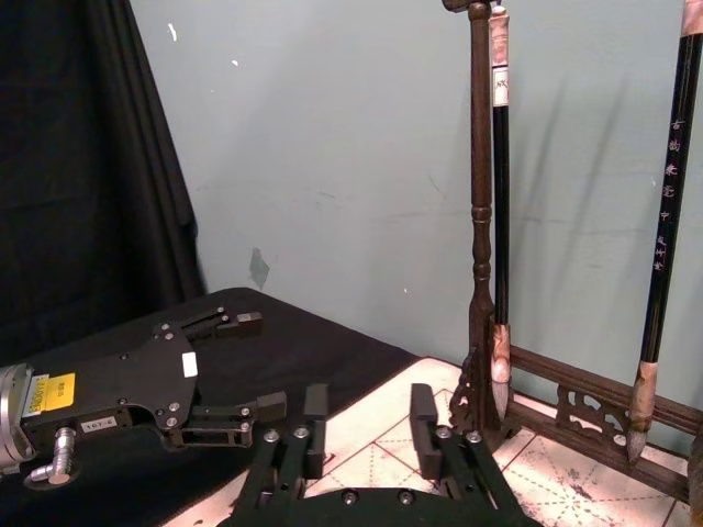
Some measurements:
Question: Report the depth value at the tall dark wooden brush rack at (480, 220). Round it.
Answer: 28 cm

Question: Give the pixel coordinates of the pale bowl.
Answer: I can't spot any pale bowl.

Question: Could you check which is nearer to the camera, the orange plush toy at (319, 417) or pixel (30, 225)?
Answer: I don't see an orange plush toy.

